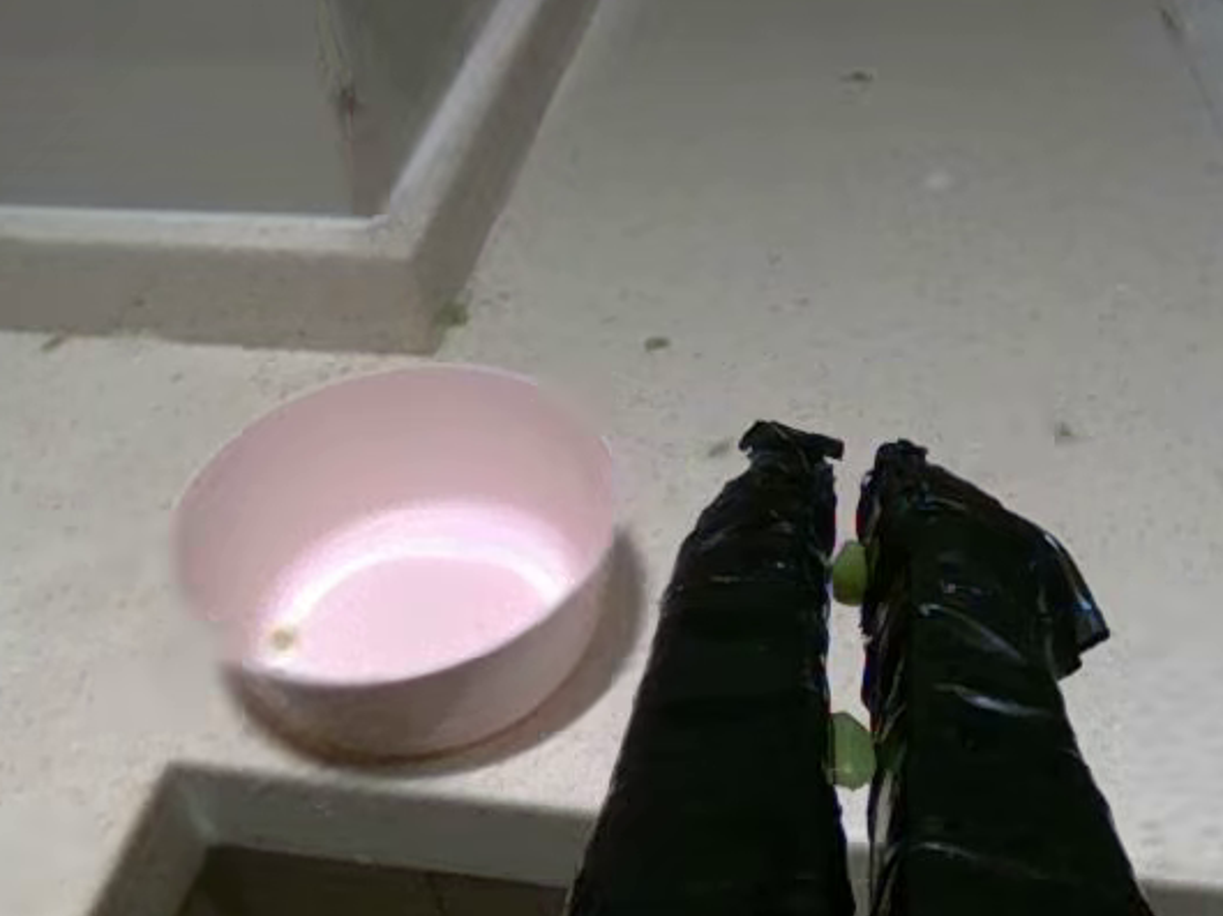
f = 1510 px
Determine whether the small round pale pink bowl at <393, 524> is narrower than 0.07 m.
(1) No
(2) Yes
1
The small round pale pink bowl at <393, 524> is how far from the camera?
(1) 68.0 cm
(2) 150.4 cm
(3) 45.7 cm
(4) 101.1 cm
3
